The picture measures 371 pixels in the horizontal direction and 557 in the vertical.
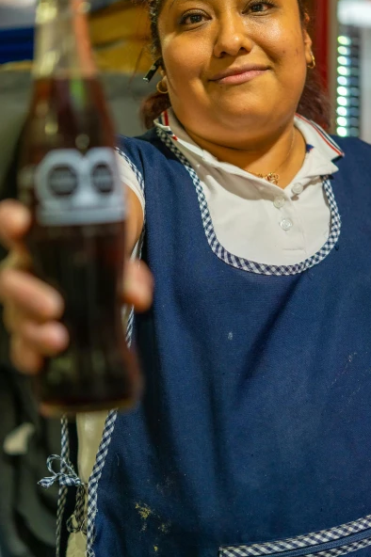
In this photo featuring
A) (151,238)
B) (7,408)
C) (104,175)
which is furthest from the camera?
(7,408)

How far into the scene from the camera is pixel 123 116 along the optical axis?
249 cm

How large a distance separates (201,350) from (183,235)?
0.16m

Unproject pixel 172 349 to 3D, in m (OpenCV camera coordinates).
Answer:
(-0.02, 0.09, 1.08)

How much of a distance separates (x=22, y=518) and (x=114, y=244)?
6.12 feet

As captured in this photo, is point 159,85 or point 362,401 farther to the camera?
point 159,85

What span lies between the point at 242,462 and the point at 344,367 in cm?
20

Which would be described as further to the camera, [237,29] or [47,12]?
[237,29]

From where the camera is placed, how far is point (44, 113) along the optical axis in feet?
2.13

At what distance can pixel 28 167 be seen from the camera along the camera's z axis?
639mm

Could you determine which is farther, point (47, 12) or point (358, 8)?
point (358, 8)

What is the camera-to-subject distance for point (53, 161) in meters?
0.62

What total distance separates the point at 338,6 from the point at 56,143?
2.04 metres

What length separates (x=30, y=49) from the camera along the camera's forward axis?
238 cm

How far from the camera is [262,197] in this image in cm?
122

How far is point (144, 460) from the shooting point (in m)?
1.09

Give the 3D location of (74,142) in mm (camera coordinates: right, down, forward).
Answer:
(-86, -106, 638)

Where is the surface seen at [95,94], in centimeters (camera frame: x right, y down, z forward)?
(-7, -15, 66)

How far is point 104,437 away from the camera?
3.60ft

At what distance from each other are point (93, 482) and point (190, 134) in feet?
1.74

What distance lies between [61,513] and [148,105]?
2.35 ft

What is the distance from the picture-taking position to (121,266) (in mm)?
670

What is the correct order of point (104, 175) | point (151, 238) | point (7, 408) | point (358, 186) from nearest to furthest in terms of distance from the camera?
point (104, 175) < point (151, 238) < point (358, 186) < point (7, 408)
